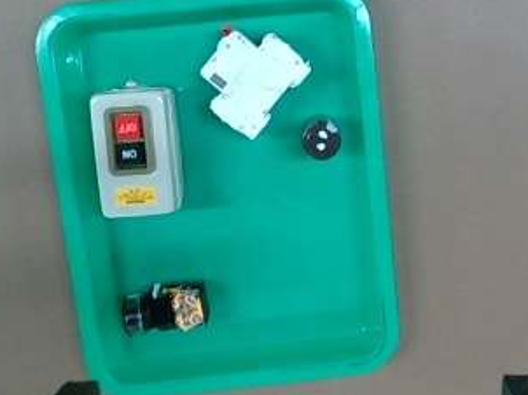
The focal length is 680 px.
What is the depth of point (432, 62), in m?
0.57
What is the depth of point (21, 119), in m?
0.56
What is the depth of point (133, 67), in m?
0.56
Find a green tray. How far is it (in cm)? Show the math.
Location: (285, 233)
Endpoints: (62, 206), (383, 170)
Size in the image = √((383 − 62)² + (206 − 170)²) = 323 px
Real size ≈ 26.0 cm
Distance = focal length × real size ÷ size in the image = 680 × 26.0 ÷ 323 = 54.7 cm
